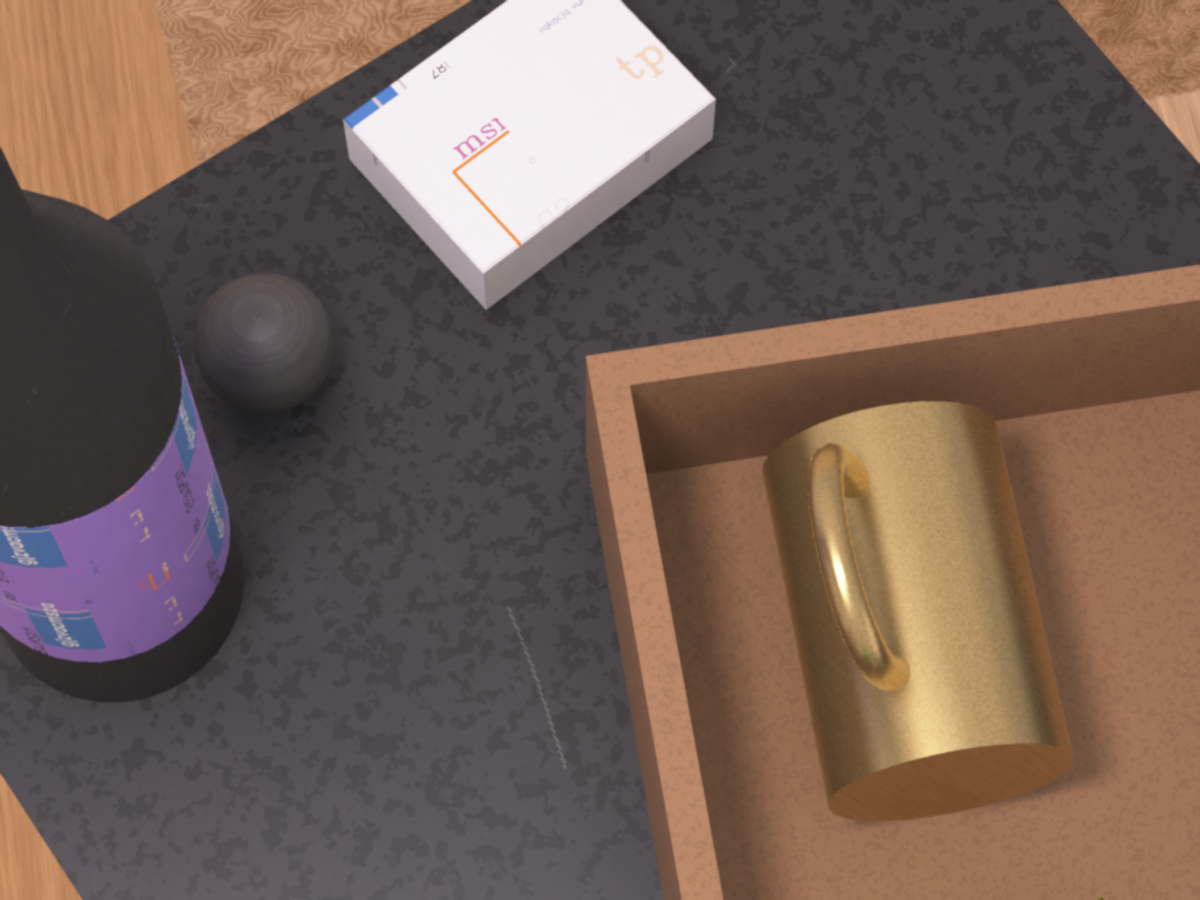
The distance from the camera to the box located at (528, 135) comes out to 37 in.
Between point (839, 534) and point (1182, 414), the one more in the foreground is point (839, 534).
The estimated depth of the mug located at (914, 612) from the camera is 33 in.
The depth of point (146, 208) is 38 in.
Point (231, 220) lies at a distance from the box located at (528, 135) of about 4 in.
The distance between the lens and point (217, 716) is 35 in.
